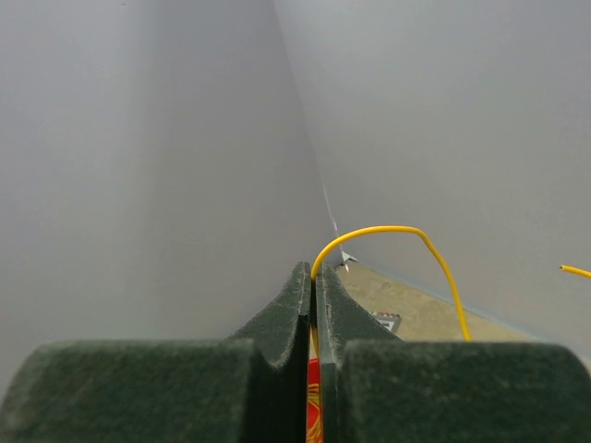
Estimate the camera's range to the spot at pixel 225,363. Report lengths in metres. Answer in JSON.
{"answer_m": 0.034}

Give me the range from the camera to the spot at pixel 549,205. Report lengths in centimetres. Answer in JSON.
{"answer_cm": 55.0}

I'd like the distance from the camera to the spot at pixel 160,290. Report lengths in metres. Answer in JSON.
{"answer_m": 0.842}

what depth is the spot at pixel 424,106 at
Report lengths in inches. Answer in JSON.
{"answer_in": 25.4}

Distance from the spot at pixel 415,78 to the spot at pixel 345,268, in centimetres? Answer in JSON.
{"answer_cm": 54.8}

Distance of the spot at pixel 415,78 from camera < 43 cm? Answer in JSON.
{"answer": false}

